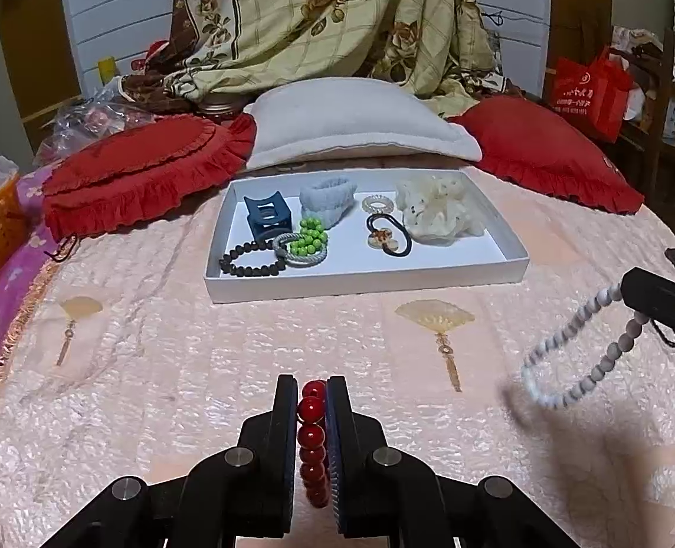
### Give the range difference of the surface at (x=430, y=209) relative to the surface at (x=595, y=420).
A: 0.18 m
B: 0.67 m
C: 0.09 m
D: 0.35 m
A

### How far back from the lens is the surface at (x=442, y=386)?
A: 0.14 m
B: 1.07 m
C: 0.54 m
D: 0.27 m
D

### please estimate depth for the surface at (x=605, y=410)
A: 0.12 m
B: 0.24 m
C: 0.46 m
B

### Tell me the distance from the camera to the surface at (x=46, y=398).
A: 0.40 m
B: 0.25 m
B

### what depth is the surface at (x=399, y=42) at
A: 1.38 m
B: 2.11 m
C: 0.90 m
C

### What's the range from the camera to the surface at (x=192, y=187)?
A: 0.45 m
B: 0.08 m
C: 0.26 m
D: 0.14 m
A

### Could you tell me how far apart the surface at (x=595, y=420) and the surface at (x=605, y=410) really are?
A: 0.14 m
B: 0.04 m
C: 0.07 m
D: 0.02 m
D

